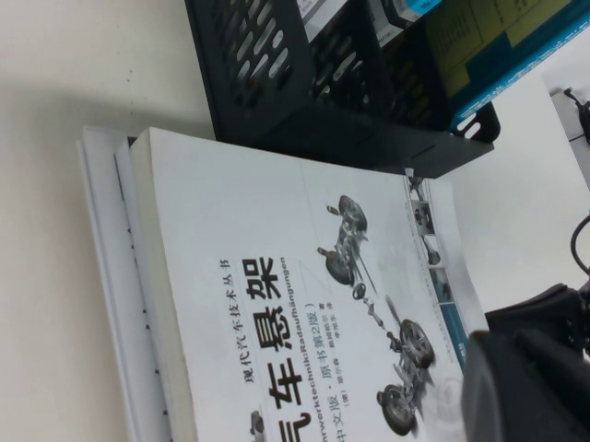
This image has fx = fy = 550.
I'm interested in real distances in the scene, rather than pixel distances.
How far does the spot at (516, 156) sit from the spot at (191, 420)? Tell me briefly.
approx 675 millimetres

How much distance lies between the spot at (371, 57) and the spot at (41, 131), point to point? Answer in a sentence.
It comes to 230 millimetres.

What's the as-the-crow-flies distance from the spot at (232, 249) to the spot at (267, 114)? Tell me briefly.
roughly 115 millimetres

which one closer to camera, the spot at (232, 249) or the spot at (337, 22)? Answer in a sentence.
That's the spot at (232, 249).

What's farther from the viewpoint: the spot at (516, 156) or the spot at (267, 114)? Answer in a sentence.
The spot at (516, 156) sits farther back.

